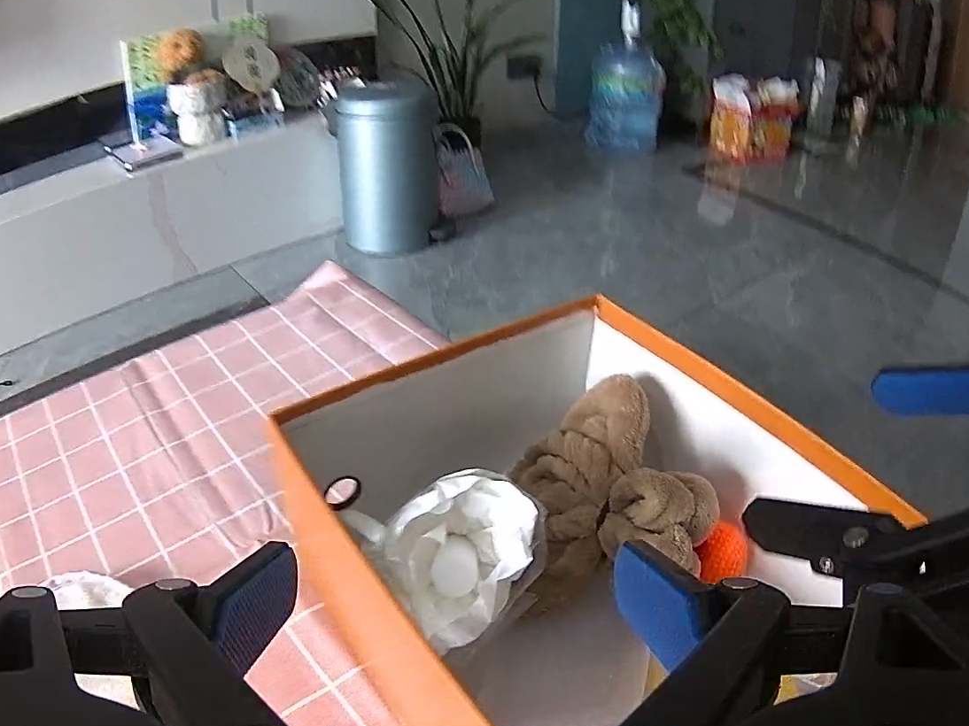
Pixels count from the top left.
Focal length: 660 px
Query: From the viewpoint of the camera, is the grey bin at column 385, row 121 to the right or left of the tan plush toy at column 586, row 474?
(A) right
(B) left
Result: B
Query: Okay, so there's the grey bin at column 385, row 121. Is the orange ball at column 724, row 553 closer to the camera than that, or farther?
(A) closer
(B) farther
Result: A
Query: To end up at the grey bin at column 385, row 121, does the tan plush toy at column 586, row 474 have to move farther from the camera or closer to it?
(A) farther
(B) closer
Result: A
Query: Assess: is the grey bin at column 385, row 121 narrow enough for a finger spread of 5 in?
(A) No
(B) Yes
Result: A
Query: Which way, up or down in the image, would the grey bin at column 385, row 121 have to slide to end up at the orange ball at column 724, row 553?
(A) down
(B) up
Result: A
Query: To reach the orange ball at column 724, row 553, which way would the grey bin at column 385, row 121 need to slide across the image, right or left?
(A) right
(B) left
Result: A
Query: Up or down: where is the orange ball at column 724, row 553 in the image relative to the orange-rimmed box at column 474, row 401?
(A) up
(B) down
Result: B
Query: What horizontal direction, left or right, takes the orange ball at column 724, row 553 to the orange-rimmed box at column 474, row 401 in this picture?
(A) right
(B) left
Result: B
